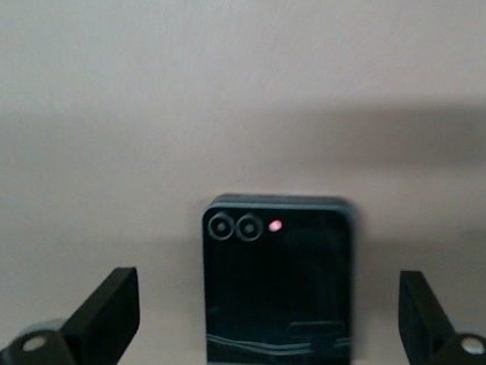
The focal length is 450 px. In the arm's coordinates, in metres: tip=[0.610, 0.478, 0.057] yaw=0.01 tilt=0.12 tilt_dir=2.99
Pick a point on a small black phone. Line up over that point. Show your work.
Small black phone: at (277, 253)
Where the gripper would land: (289, 238)
Gap right in the picture ~ -0.006 m
Gap up in the picture ~ -0.007 m
Picture right, in the arm's axes = (cos(yaw), sin(yaw)) = (cos(0.01), sin(0.01)) = (1.000, 0.010)
Picture up, in the arm's axes = (-sin(yaw), cos(yaw)) = (-0.010, 1.000)
Move = gap right * picture right + gap up * picture up = -0.006 * (1.000, 0.010) + (-0.007) * (-0.010, 1.000) = (-0.006, -0.007) m
Target = tip + move = (0.610, 0.478) + (-0.006, -0.007) = (0.604, 0.471) m
Length of the move = sqrt((-0.006)**2 + (-0.007)**2) = 0.009 m
Already lined up (within 0.02 m)? 0.009 < 0.02, so yes
